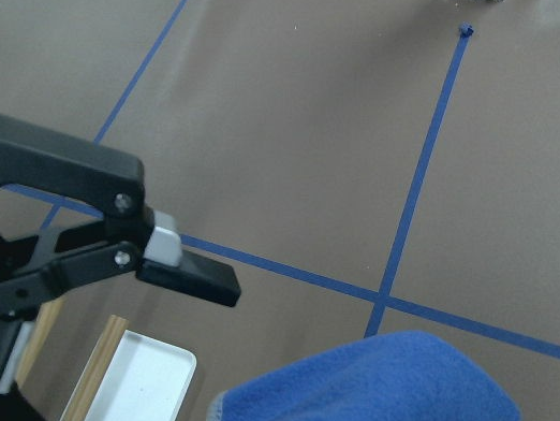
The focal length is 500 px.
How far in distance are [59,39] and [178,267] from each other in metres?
0.701

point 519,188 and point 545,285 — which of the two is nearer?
point 545,285

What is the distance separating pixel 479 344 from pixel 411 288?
7.2 cm

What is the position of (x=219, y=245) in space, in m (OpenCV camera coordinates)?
(-0.063, 0.036, 0.519)

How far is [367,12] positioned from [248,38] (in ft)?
0.512

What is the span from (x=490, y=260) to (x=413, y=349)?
0.251m

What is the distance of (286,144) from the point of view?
0.557 m

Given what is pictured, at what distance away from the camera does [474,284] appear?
43.0 centimetres

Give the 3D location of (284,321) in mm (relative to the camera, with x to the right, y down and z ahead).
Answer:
(5, 104, 461)

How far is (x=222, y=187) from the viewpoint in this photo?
55.4cm

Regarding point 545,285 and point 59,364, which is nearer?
point 545,285

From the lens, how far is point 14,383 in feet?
0.707

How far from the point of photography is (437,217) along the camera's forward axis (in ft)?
1.538

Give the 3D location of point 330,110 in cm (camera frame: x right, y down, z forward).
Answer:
(5.8, -11.4, 56.3)

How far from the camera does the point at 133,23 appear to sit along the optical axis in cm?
73.5

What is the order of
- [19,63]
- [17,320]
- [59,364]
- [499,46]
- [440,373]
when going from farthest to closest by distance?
[19,63] → [499,46] → [59,364] → [440,373] → [17,320]

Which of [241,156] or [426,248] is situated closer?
[426,248]

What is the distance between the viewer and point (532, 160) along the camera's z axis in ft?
1.538

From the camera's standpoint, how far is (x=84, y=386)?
14.63 inches

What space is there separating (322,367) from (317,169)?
33.2 cm

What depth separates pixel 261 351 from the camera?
1.489ft

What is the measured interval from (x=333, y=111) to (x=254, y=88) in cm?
10.9

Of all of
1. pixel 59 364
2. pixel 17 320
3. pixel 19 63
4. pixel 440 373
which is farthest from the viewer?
pixel 19 63
